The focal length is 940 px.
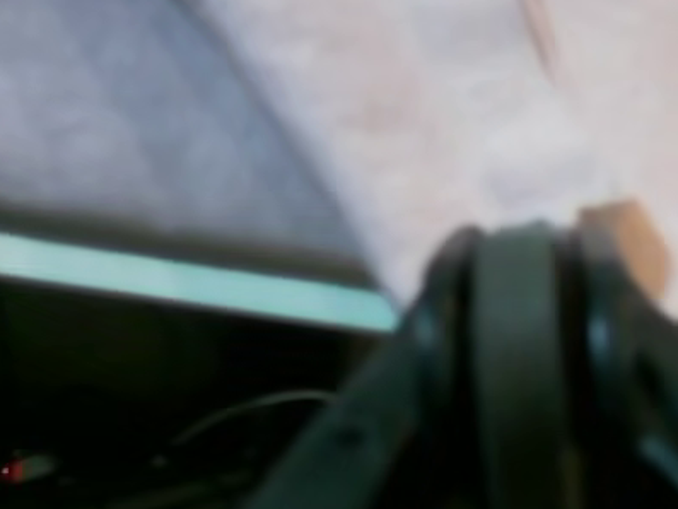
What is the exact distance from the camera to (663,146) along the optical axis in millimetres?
195

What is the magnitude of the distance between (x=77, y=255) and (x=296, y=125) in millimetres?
61

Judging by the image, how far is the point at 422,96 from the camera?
0.659 feet

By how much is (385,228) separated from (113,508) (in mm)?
403

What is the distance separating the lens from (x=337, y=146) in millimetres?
195

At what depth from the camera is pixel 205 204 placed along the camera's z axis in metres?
0.219

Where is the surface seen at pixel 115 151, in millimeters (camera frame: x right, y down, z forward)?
(-46, -21, 224)

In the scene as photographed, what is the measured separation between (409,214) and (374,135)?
0.019 metres

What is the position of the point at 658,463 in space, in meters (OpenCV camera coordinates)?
(0.029, 0.019, 0.081)

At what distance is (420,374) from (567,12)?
14.0 cm

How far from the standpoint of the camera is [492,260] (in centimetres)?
10.2

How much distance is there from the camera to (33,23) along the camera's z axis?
23.0 cm

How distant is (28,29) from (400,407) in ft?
0.555

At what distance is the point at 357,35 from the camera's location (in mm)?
205

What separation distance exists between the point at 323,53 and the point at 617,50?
6.3 cm

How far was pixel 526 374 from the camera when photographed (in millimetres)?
91

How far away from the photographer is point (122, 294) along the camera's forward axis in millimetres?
224

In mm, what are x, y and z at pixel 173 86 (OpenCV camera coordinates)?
(-34, -36, 223)
